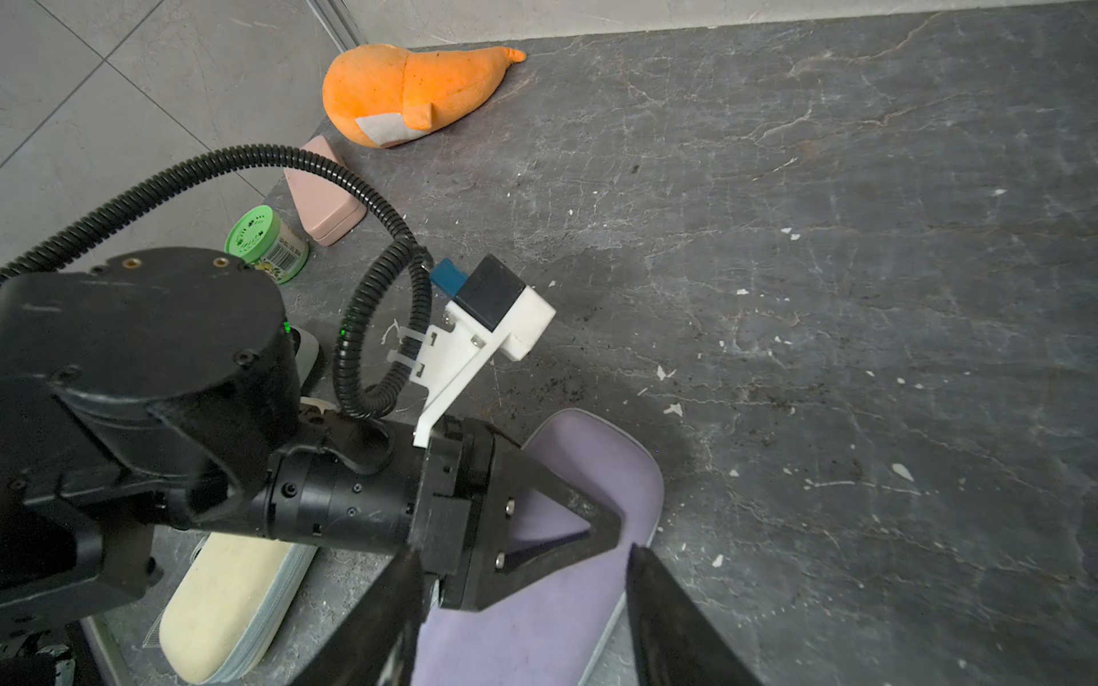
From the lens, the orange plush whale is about 40.5 cm away.
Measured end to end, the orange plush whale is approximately 17.8 cm.
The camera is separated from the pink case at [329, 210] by 42.0 cm.
